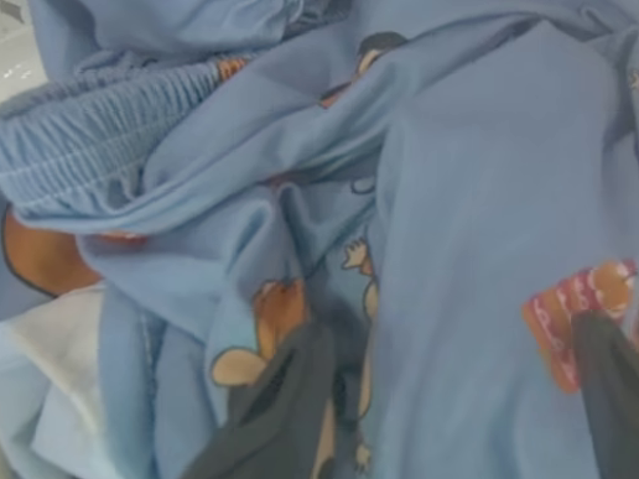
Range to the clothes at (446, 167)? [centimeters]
8.7 centimeters.
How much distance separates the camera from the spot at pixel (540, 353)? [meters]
Its depth is about 0.086 meters.
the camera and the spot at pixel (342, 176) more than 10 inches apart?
No.
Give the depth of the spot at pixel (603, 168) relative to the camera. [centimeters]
8.7 centimeters or so.
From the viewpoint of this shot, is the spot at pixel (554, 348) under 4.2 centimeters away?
No.
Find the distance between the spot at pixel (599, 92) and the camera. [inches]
Close to 3.6 inches.
